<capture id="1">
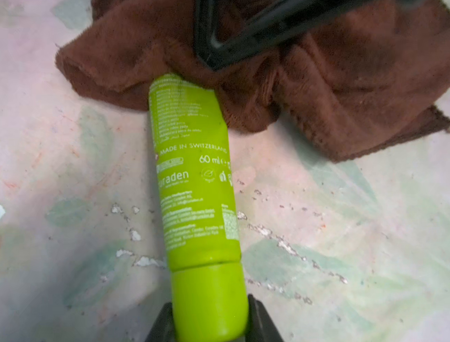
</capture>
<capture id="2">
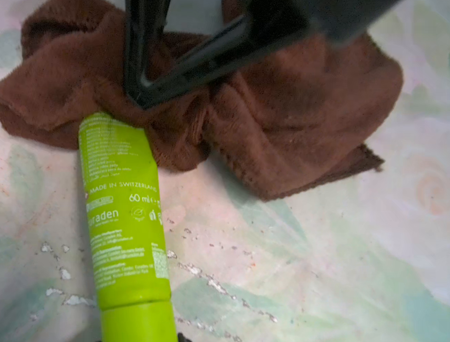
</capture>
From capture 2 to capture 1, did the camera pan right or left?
Left

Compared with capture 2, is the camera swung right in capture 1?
No

